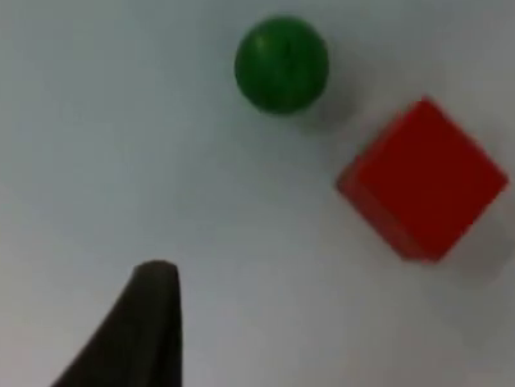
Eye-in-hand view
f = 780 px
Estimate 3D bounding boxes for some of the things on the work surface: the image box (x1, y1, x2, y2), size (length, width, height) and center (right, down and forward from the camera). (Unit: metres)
red cube: [338, 99, 507, 261], [0.050, 0.050, 0.055], [0.067, -0.005, 0.352] m

